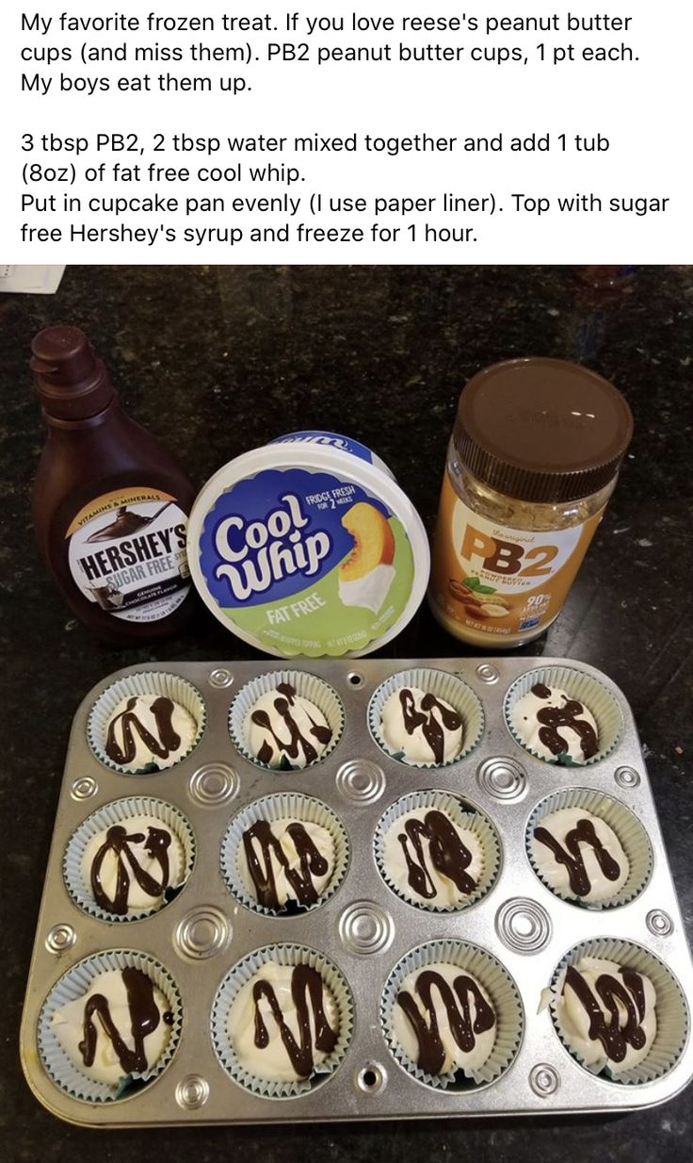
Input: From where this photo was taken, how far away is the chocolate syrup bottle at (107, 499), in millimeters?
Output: 536 millimeters.
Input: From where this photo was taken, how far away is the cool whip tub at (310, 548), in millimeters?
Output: 560 millimeters.
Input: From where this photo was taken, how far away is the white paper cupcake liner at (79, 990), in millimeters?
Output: 504 millimeters.
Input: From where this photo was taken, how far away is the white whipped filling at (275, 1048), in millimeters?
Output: 487 millimeters.
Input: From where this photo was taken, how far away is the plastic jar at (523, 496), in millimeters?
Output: 506 millimeters.
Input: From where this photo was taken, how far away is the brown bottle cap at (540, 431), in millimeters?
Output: 506 millimeters.
